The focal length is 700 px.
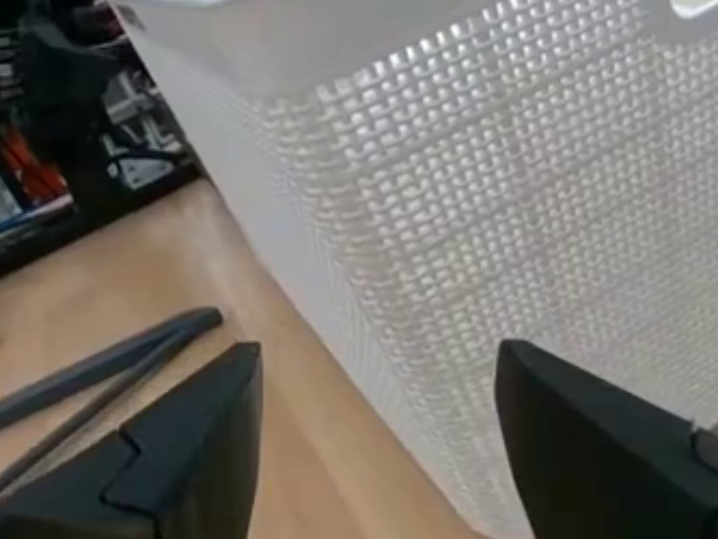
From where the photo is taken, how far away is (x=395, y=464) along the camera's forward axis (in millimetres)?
300

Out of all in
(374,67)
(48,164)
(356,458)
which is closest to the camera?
(374,67)

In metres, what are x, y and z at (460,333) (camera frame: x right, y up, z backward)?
(0.030, -0.019, -0.210)

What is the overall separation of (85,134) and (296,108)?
576 millimetres

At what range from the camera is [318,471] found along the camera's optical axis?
1.021 ft

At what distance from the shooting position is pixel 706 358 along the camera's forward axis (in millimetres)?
266

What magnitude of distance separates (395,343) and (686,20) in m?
0.122

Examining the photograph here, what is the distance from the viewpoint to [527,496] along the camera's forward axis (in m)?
0.097

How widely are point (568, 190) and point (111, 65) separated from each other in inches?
17.61

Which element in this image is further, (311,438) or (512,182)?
(311,438)

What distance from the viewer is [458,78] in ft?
0.575

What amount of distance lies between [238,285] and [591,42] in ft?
1.137

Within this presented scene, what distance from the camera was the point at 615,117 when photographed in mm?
201

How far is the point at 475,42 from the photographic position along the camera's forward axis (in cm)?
17.3

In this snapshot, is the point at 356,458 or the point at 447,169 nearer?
the point at 447,169

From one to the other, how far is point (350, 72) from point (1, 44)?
45.6cm

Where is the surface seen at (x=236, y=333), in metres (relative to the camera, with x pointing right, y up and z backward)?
(-0.079, -0.040, -0.439)

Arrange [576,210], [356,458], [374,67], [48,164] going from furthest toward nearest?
[48,164], [356,458], [576,210], [374,67]

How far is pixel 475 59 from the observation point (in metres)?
0.175

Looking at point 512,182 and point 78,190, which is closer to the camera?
point 512,182

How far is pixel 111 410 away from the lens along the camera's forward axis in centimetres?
41.3

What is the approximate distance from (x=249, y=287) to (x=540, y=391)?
15.95 inches

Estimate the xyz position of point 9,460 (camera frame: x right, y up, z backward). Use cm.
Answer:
(-21.1, -11.5, -40.7)
